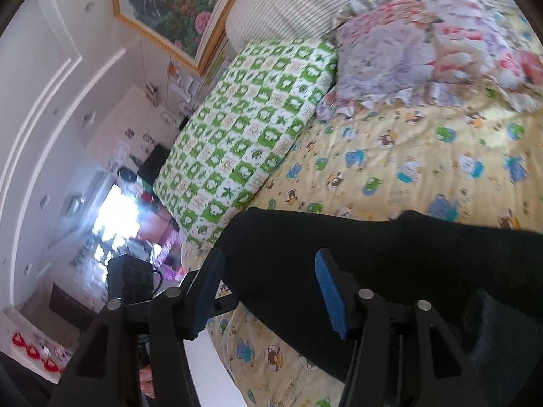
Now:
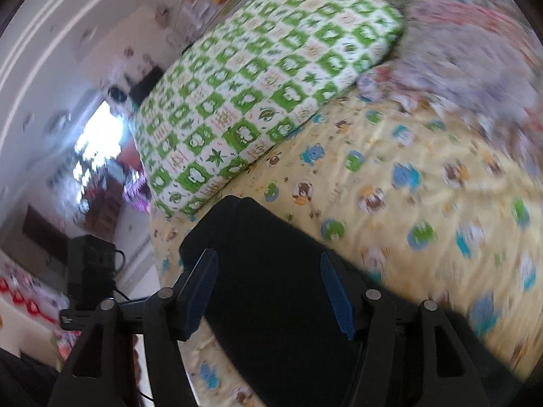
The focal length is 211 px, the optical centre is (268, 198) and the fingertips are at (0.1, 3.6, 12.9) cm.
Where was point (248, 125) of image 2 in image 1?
[245, 165]
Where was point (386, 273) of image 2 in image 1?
[353, 217]
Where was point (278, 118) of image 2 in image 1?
[265, 154]
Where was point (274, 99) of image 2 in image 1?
[259, 142]
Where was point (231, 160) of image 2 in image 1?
[239, 193]
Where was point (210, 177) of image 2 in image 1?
[226, 209]
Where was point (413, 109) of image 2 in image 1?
[352, 113]
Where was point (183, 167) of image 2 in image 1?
[205, 205]
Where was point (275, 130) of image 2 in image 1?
[265, 164]
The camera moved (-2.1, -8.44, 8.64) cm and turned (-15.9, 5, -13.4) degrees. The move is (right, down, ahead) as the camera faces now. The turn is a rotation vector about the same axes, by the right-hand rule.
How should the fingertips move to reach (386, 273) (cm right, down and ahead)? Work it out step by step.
In image 1: (353, 217)
Lens distortion: too large to triangulate
Estimated depth ≈ 14.7 cm
Right of the camera ≈ 9.8 cm
Down from the camera ≈ 6.2 cm
Offset = (right, down, depth) - fingertips = (9.8, 6.2, 14.7) - (0.1, 3.6, 12.9) = (9.7, 2.6, 1.8) cm
Is that point where the fingertips would close? no
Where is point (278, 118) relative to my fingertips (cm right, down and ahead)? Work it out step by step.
In image 1: (265, 154)
Lens distortion: too large to triangulate
Estimated depth ≈ 28.8 cm
Right of the camera ≈ 1.3 cm
Down from the camera ≈ -11.6 cm
Offset = (right, down, depth) - fingertips = (1.3, -11.6, 28.8) - (0.1, 3.6, 12.9) = (1.2, -15.2, 15.9) cm
Is that point where the fingertips would close? no
